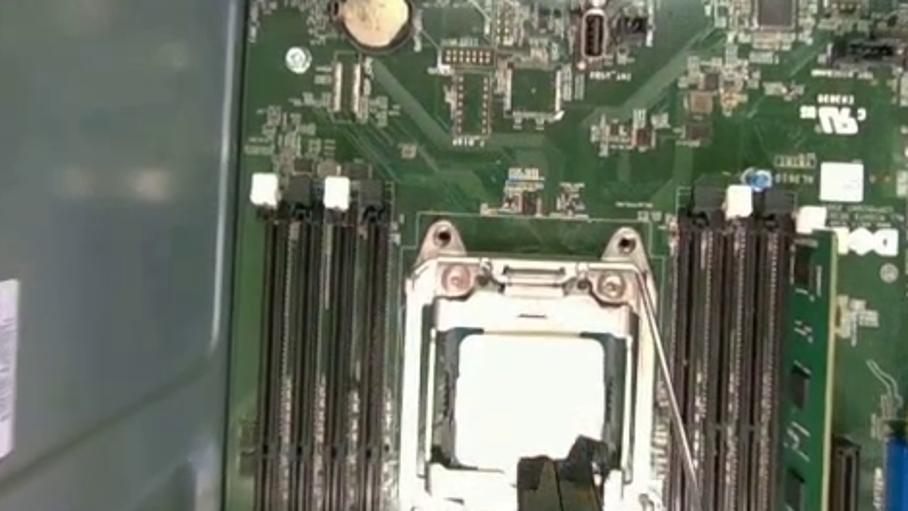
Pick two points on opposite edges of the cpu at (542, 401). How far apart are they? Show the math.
Physical size: about 4.4 cm
Edge pixels: (455, 401), (605, 401)
Size in pixels = 605 - 455 = 150 px
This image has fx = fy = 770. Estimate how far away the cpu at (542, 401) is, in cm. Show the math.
Distance from the camera = focal length * physical size / size in pixels = 770 * 4.4 / 150 = 22.6 cm
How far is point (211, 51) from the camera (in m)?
0.22
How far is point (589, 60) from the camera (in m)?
0.24
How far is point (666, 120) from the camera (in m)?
0.24
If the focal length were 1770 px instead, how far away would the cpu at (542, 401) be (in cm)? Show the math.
Distance from the camera = focal length * physical size / size in pixels = 1770 * 4.4 / 150 = 51.9 cm
